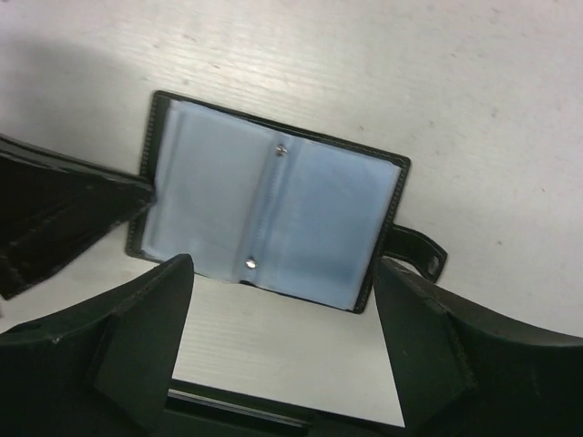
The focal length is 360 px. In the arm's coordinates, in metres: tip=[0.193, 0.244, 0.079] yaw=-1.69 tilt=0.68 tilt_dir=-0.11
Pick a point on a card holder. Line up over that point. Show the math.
Card holder: at (280, 208)
Going straight down, the gripper lands at: (284, 225)
Gap right in the picture ≈ -0.002 m
Gap up in the picture ≈ 0.011 m
Picture right, in the arm's axes = (cos(yaw), sin(yaw)) = (cos(-1.69), sin(-1.69)) = (-0.119, -0.993)
Picture up, in the arm's axes = (-sin(yaw), cos(yaw)) = (0.993, -0.119)
Move = gap right * picture right + gap up * picture up = -0.002 * (-0.119, -0.993) + 0.011 * (0.993, -0.119) = (0.011, 0.001) m
New position = tip + move = (0.193, 0.244) + (0.011, 0.001) = (0.204, 0.245) m
Distance to move = sqrt(0.011^2 + 0.001^2) = 0.011 m
Lined up before the move (within 0.02 m)? 0.011 < 0.02, so yes
